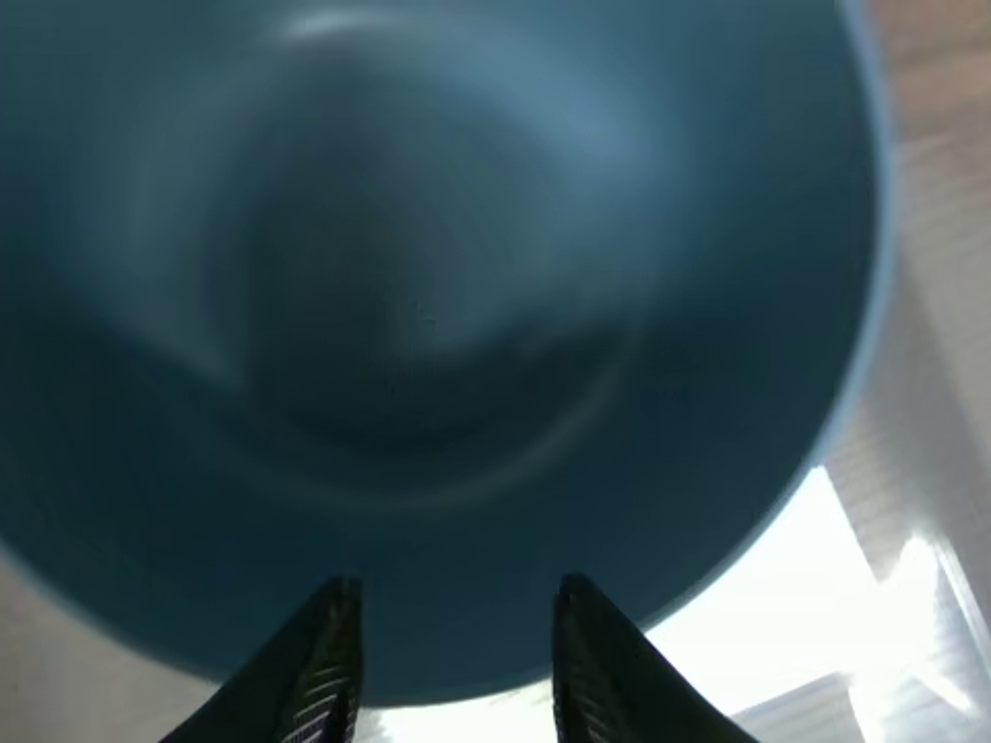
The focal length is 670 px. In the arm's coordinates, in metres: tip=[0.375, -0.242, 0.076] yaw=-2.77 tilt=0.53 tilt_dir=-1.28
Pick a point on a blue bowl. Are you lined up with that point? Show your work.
Blue bowl: at (370, 289)
Spot straight below the gripper: (426, 543)
Error right in the image ≈ -0.014 m
Error up in the image ≈ 0.060 m
Image right, in the arm's axes = (cos(yaw), sin(yaw)) = (cos(-2.77), sin(-2.77)) = (-0.932, -0.363)
Image up, in the arm's axes = (-sin(yaw), cos(yaw)) = (0.363, -0.932)
Move = error right × image right + error up × image up = -0.014 × (-0.932, -0.363) + 0.060 × (0.363, -0.932) = (0.035, -0.051) m
Target = tip + move = (0.375, -0.242) + (0.035, -0.051) = (0.410, -0.293) m
Distance to move = √(0.035² + (-0.051)²) = 0.062 m
Lined up (within 0.02 m)? 0.062 ≥ 0.02, so no
